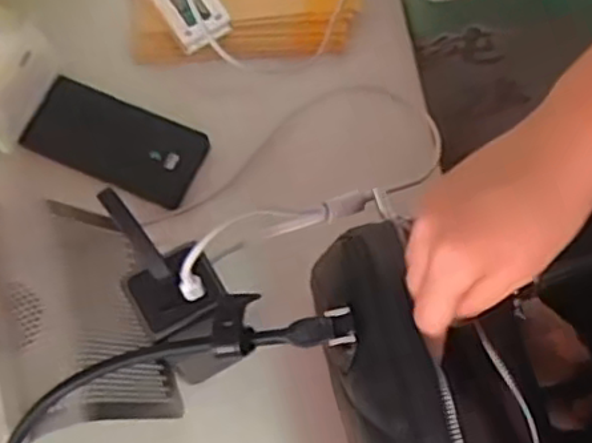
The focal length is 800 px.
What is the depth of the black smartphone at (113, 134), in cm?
63.7
